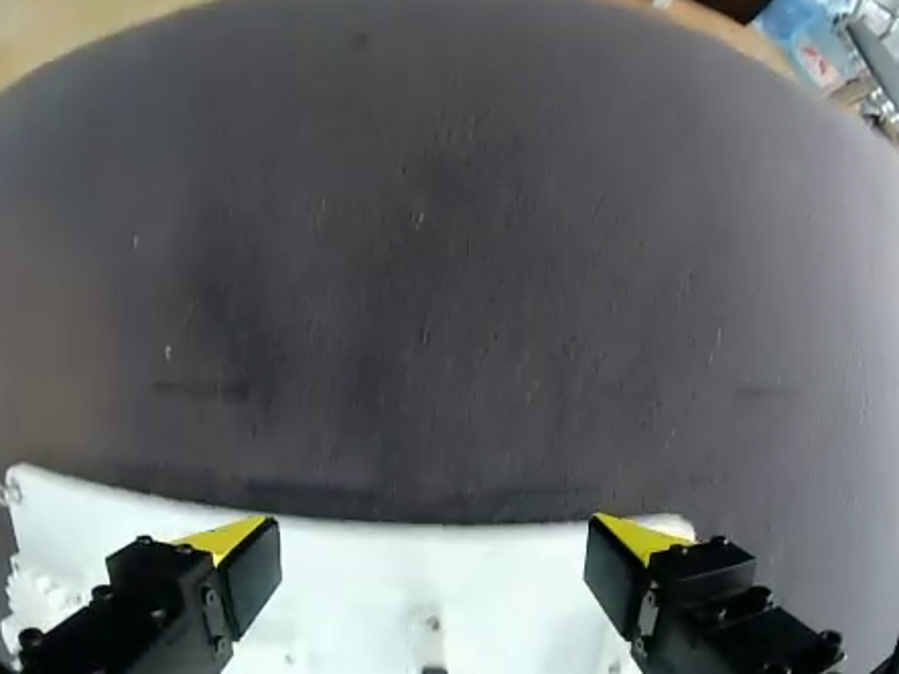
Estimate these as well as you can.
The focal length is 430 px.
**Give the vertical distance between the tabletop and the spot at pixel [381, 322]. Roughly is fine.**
It's 0 cm up.

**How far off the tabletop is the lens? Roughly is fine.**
The camera is at 13 cm.

